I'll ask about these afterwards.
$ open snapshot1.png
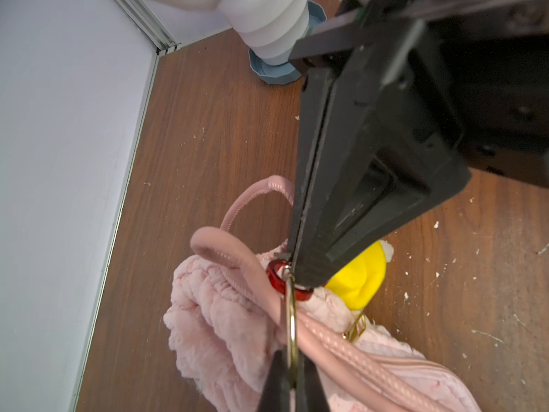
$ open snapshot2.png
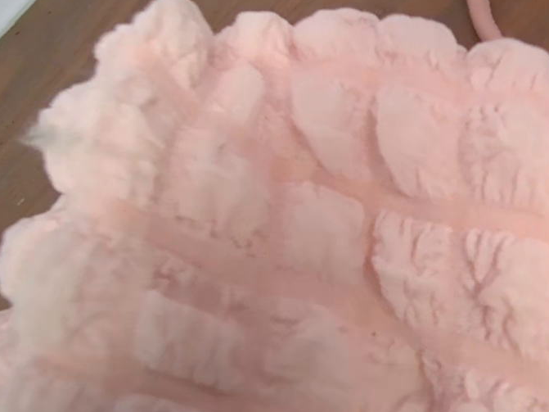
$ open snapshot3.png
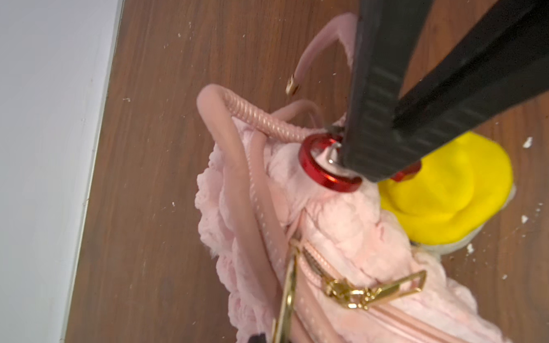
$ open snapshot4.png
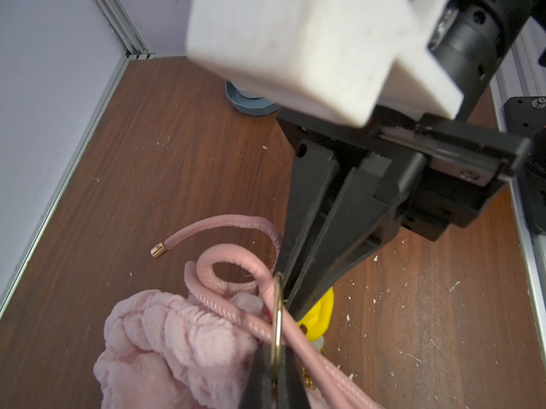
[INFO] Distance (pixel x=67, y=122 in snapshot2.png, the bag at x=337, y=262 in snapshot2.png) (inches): 2.3
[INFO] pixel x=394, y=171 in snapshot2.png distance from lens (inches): 4.2
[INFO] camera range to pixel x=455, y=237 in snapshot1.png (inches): 8.8
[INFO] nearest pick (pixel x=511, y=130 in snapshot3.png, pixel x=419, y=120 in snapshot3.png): pixel x=419, y=120 in snapshot3.png
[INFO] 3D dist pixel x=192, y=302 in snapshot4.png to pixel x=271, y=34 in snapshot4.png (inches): 3.7
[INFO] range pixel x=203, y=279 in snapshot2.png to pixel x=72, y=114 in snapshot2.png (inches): 1.6
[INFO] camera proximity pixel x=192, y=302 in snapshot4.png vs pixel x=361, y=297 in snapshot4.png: pixel x=192, y=302 in snapshot4.png
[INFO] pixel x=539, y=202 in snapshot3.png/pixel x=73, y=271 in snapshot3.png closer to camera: pixel x=539, y=202 in snapshot3.png
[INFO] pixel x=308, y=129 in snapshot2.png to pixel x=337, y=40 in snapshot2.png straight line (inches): 0.9
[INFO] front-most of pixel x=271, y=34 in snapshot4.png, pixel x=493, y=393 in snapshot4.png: pixel x=271, y=34 in snapshot4.png
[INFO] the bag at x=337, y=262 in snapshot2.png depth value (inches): 4.3
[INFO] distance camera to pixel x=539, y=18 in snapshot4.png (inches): 5.3
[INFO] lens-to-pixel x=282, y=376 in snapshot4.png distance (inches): 2.6
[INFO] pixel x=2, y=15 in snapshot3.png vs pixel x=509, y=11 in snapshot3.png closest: pixel x=509, y=11 in snapshot3.png
